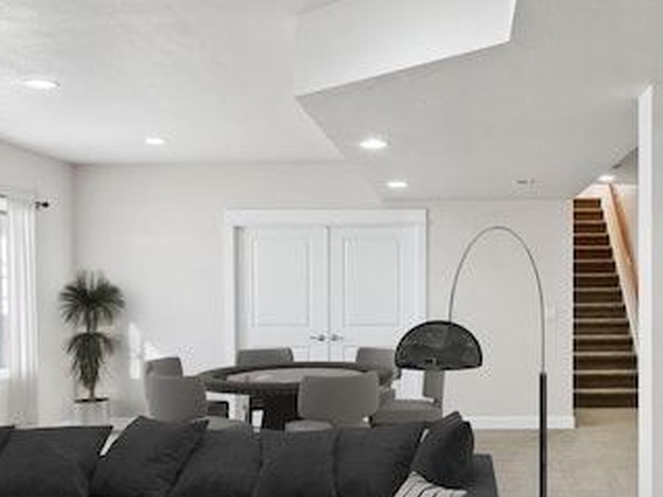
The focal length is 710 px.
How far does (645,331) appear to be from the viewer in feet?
10.9

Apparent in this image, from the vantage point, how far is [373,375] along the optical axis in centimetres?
491

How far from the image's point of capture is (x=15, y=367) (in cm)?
701

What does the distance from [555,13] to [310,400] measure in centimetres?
300

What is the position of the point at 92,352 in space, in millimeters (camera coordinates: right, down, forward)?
(-2353, 1072, 7671)

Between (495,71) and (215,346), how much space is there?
17.7 feet

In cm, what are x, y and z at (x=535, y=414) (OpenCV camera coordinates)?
(219, 179, 734)

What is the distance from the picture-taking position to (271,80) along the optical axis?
484cm

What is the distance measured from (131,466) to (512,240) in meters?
4.88

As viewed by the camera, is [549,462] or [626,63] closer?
[626,63]

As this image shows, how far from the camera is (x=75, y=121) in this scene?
6.23 meters

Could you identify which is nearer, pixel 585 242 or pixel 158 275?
pixel 158 275

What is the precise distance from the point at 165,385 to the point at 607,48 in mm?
3708

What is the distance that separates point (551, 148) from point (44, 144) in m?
4.74

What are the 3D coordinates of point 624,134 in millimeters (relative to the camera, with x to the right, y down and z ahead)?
(1878, -741, 4390)

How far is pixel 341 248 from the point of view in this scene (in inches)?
307

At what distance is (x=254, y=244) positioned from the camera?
7951 mm

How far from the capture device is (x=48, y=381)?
24.9 feet

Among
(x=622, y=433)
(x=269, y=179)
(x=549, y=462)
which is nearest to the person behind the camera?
(x=549, y=462)

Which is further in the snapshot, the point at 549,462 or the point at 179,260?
the point at 179,260

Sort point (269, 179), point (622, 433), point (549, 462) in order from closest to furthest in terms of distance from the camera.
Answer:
point (549, 462) < point (622, 433) < point (269, 179)

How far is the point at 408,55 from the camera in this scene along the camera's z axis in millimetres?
3184

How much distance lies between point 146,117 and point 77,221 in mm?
2702
